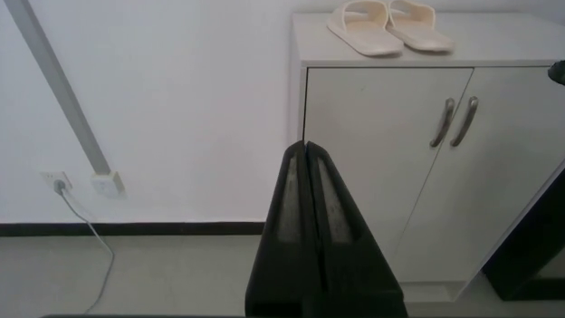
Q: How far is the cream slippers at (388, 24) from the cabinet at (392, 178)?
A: 30.2 centimeters
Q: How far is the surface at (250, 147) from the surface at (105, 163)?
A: 46.9 centimeters
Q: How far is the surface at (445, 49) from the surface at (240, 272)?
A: 93.0 centimeters
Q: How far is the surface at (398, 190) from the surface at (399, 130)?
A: 16.1 centimeters
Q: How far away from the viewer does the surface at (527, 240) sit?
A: 91.0 centimeters
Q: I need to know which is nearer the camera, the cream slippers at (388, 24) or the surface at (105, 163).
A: the cream slippers at (388, 24)
